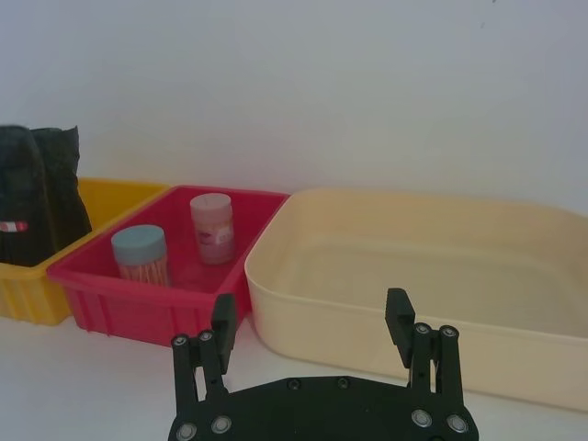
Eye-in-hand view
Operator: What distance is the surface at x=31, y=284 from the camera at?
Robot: The surface at x=31, y=284 sits about 334 millimeters away.
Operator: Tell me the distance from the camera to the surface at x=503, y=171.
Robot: Depth: 426 millimeters.
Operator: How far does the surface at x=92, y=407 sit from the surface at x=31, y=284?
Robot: Straight line: 130 millimeters.
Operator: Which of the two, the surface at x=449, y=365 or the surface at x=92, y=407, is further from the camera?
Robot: The surface at x=92, y=407 is the more distant one.
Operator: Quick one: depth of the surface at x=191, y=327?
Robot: Maybe 310 millimeters.
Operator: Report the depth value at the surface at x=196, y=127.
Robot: 520 millimeters from the camera.
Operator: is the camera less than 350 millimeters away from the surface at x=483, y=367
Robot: Yes.
